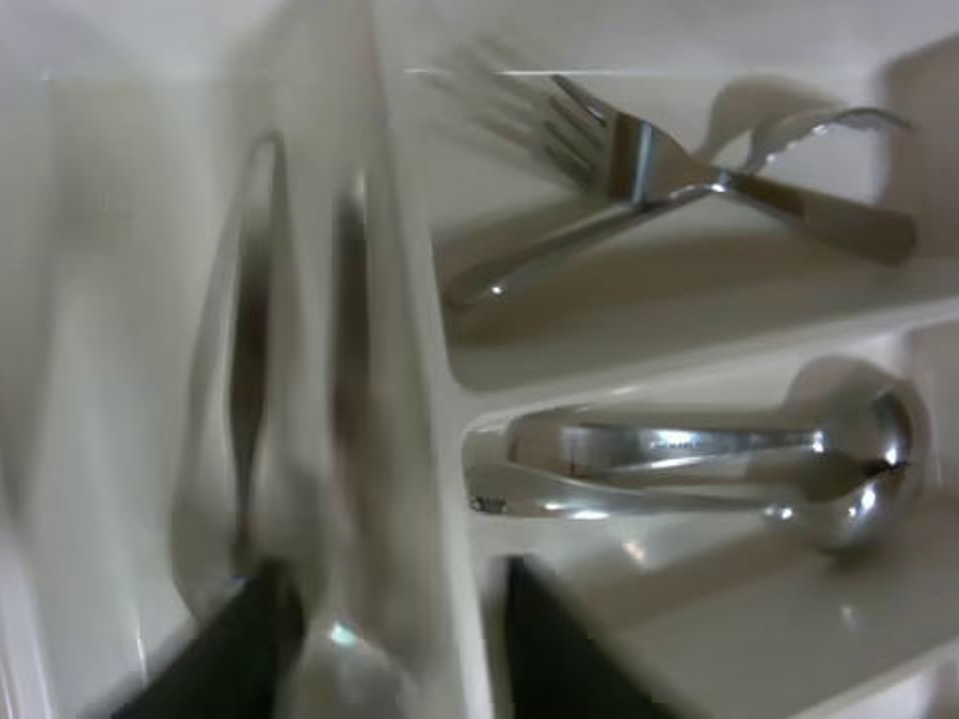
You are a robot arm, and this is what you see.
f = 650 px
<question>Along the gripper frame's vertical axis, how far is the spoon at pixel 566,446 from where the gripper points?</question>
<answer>down 3.8 centimeters</answer>
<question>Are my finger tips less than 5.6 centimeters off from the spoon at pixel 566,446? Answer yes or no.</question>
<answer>no</answer>
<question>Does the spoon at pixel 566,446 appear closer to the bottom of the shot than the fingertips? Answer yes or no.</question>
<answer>no</answer>
